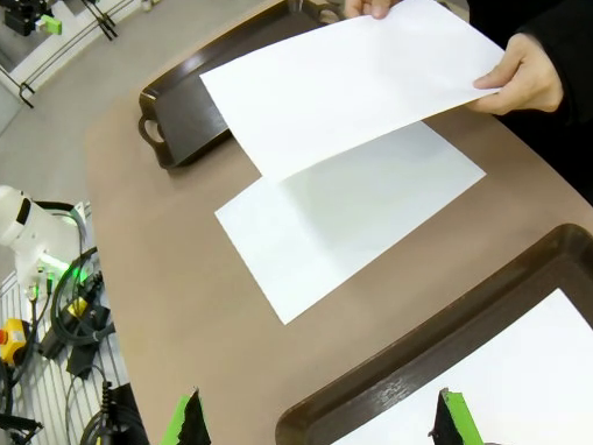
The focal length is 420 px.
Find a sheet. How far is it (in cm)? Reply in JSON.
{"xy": [306, 231], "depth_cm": 51.9}
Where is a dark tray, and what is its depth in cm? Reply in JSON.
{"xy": [567, 262], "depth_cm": 39.5}
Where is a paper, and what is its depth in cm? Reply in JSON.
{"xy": [334, 87], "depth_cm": 37.9}
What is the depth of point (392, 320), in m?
0.44
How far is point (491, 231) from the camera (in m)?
0.44
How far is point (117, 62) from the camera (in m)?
2.89
